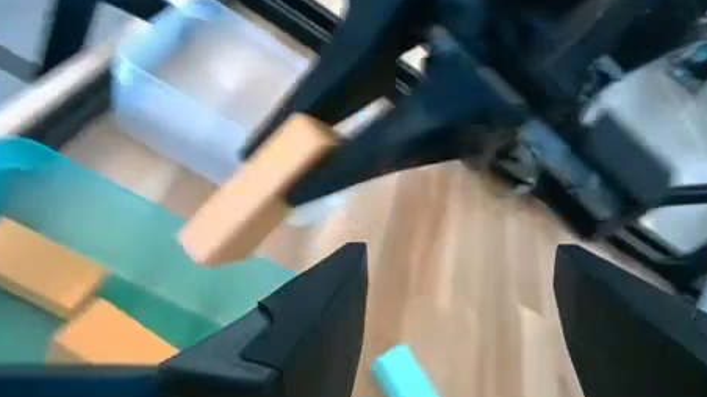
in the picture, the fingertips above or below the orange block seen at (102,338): Above
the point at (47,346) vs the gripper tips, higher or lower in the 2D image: Lower
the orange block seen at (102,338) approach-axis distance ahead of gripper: 4.4 inches
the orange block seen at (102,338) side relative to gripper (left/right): Left
